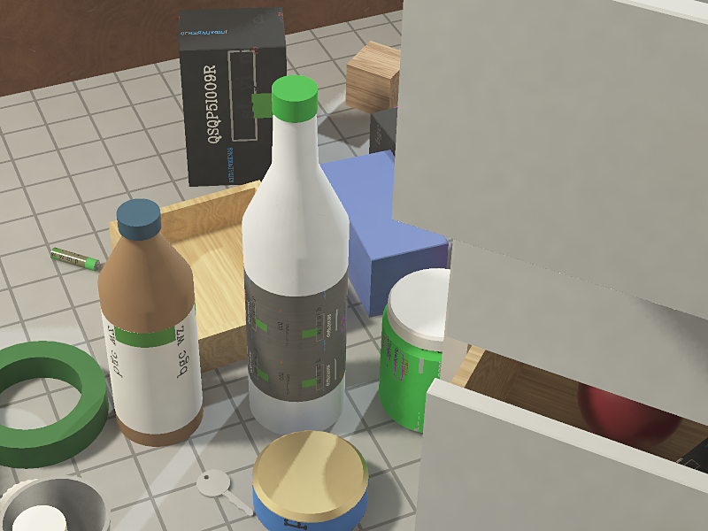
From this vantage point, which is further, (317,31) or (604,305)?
(317,31)

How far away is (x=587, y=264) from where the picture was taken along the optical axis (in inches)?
21.10

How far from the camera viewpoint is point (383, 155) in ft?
4.031

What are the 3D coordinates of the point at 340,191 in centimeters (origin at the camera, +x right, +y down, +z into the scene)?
(-1.2, -6.4, 118.9)

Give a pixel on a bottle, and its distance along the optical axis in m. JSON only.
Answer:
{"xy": [296, 275], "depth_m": 0.955}

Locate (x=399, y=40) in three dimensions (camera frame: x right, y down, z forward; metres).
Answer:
(0.049, -0.244, 1.489)

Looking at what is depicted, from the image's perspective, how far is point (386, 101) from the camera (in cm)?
136.7

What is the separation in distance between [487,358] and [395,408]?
0.288 metres

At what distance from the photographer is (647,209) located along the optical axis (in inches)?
19.97

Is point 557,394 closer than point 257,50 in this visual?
Yes

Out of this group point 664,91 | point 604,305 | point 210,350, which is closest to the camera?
point 664,91

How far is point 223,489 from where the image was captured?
1.026 m

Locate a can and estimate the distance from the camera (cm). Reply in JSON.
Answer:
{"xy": [310, 483], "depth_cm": 99.1}

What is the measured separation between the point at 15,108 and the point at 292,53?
295 mm

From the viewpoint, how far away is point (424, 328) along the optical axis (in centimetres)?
100.9

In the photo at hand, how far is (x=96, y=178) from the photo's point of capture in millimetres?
1301

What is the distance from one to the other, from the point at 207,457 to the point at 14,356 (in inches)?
7.07

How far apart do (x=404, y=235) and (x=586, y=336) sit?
0.479 meters

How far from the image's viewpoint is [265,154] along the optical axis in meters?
1.276
